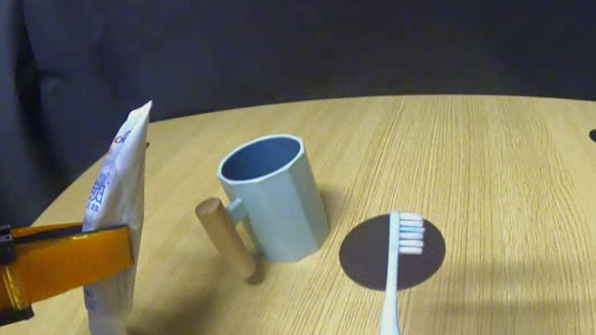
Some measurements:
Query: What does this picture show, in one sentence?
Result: An orange gripper holds a white printed tube or packet near a light blue mug and a toothbrush lying across a dark round disc.
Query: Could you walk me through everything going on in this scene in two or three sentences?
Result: A pale blue faceted mug with a brown handle stands next to a light blue toothbrush, whose head rests over a dark round disc. At the left, an orange gripper holds a white tube or packet with some printing on it. Everything is set on a light wood-grain surface with a dark curtain-like backdrop behind it.
Query: Guess how far the dark round coaster at (422, 261) is from the lens.
Result: 253 mm
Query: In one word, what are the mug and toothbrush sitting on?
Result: Table
